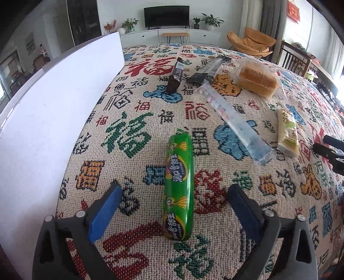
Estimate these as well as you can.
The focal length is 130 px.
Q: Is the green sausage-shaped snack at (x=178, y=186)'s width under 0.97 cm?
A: Nope.
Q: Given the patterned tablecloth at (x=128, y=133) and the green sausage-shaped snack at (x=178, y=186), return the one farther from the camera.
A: patterned tablecloth
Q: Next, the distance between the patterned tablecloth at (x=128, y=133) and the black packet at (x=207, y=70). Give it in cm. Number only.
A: 19
